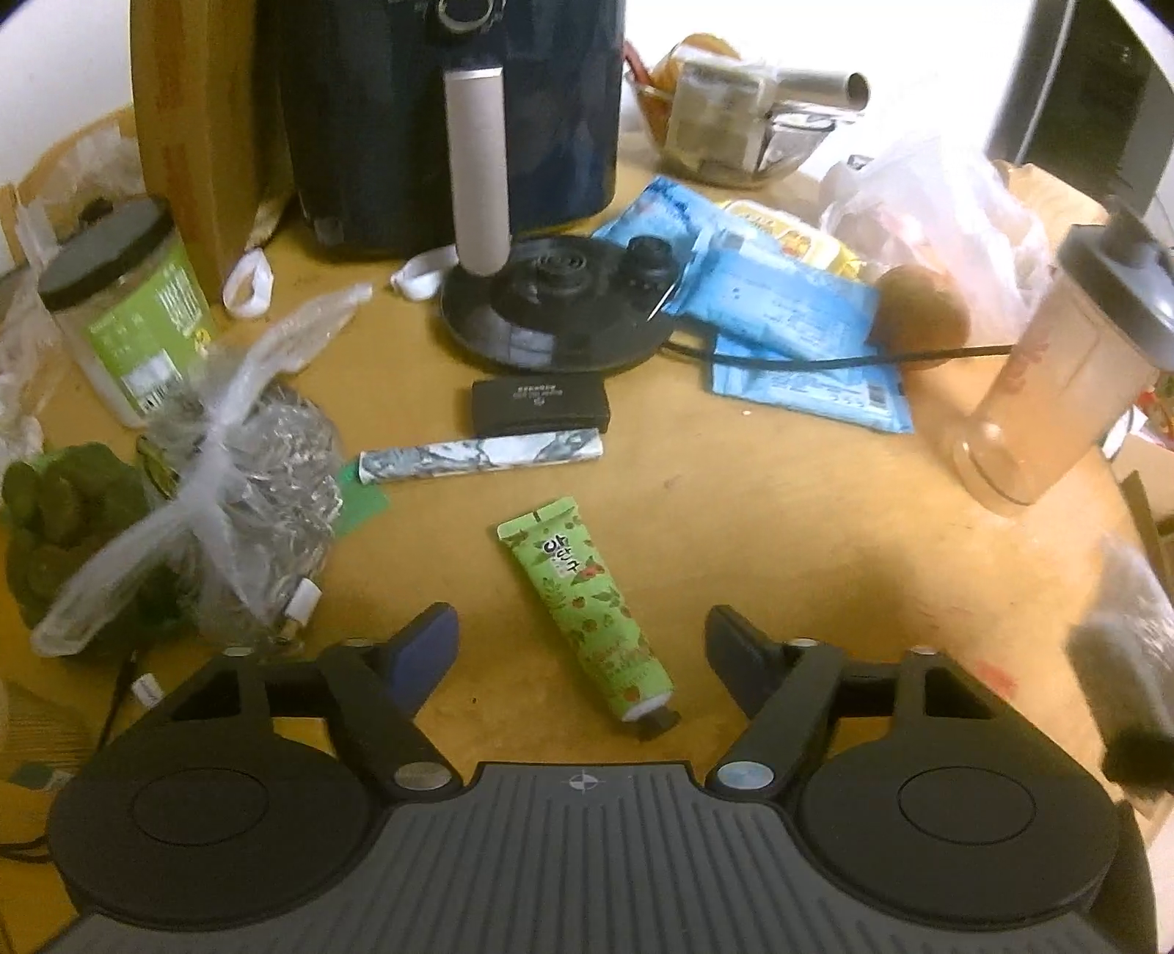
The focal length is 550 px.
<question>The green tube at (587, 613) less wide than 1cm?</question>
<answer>No</answer>
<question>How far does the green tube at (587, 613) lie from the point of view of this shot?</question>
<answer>I'd estimate 17.1cm.</answer>
